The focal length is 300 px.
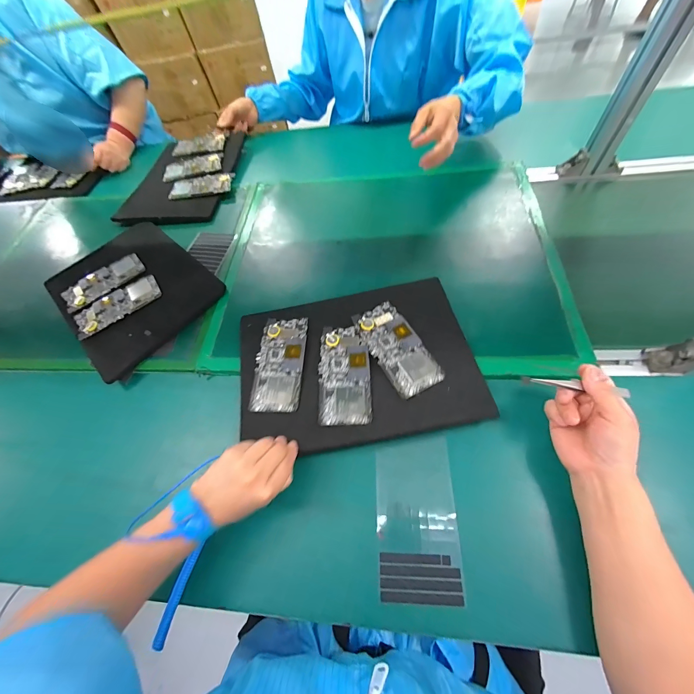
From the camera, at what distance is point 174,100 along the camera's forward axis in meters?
1.125

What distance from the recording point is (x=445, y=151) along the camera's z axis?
1.613 ft

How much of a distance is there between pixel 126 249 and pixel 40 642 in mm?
612

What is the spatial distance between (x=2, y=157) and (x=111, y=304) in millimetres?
825

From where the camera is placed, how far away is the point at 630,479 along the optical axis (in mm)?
299

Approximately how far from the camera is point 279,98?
79.4 centimetres

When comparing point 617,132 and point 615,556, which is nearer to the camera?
point 615,556

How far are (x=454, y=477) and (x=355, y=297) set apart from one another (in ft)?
1.020

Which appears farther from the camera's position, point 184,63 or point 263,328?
point 184,63

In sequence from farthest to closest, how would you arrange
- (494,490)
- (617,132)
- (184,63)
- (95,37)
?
(184,63) > (95,37) > (617,132) > (494,490)

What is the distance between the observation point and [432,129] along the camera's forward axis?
48.1 cm

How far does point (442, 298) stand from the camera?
1.590ft

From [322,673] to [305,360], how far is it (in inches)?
12.77

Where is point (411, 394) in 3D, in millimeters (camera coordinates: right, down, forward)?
(88, 65, 408)

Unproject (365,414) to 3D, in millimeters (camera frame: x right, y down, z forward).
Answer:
(25, 91, 402)

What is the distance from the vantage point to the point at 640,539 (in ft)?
0.916

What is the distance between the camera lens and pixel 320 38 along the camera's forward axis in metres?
0.709

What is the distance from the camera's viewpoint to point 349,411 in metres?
0.405

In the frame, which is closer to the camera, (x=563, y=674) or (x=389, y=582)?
(x=389, y=582)

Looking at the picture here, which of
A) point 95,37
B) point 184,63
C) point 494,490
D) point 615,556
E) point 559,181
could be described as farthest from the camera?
point 184,63

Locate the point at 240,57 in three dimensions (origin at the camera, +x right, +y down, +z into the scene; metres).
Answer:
(-0.366, -0.989, 1.024)

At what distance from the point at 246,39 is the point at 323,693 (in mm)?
1492

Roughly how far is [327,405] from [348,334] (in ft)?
0.389
